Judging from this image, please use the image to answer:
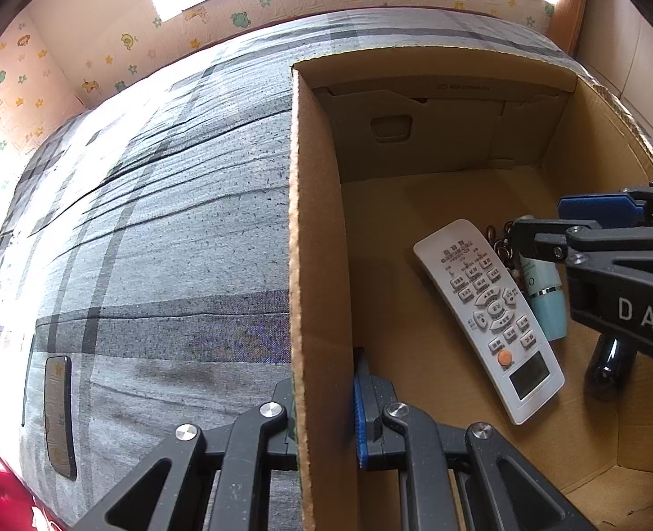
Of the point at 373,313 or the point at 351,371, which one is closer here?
the point at 351,371

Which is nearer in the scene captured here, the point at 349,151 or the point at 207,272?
the point at 349,151

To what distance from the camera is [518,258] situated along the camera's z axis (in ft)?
0.540

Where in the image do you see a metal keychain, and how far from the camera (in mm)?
(500, 246), 171 mm

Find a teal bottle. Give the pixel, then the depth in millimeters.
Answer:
(545, 298), 134 millimeters

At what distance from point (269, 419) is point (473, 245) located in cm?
15.2

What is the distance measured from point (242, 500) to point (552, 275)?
195 mm

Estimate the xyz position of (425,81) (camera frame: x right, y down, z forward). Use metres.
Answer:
(0.063, -0.121, 0.143)

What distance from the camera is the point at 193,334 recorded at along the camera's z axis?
19.5cm

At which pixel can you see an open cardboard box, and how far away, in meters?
(320, 226), 0.101 meters

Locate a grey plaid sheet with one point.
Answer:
[156, 244]

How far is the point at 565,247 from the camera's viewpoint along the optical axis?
7.9cm

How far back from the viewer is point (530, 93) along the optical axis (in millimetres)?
134

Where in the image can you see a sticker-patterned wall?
(111, 55)

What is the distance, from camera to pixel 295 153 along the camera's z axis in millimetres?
99

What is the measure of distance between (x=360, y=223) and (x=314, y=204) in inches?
4.45

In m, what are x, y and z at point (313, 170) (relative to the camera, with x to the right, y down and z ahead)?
(-0.005, -0.039, 0.109)

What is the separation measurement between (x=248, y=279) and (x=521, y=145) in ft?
0.854

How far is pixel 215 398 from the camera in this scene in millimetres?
167

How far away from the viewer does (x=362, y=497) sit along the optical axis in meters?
0.124

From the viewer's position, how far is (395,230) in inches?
7.92

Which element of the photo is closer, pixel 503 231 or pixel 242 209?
pixel 503 231

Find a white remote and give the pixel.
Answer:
(489, 307)
